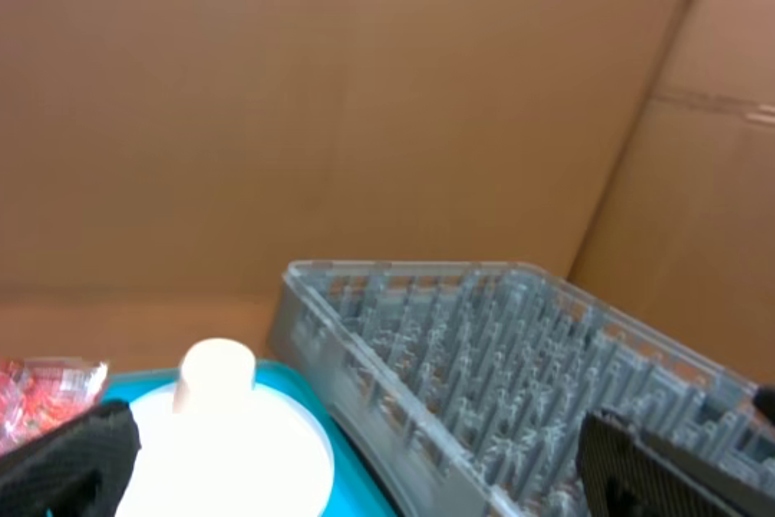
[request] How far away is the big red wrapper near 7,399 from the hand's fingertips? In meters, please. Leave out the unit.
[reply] 0.382
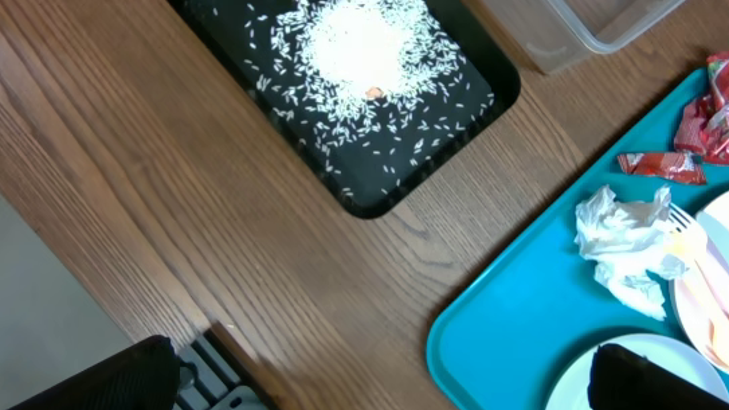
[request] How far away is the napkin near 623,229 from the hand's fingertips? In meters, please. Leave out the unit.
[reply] 0.331
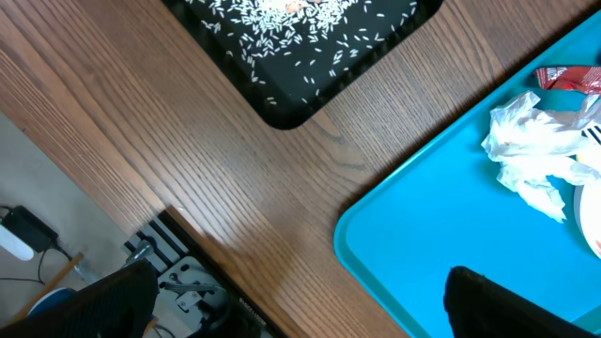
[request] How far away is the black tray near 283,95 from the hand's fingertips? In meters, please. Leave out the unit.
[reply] 0.233
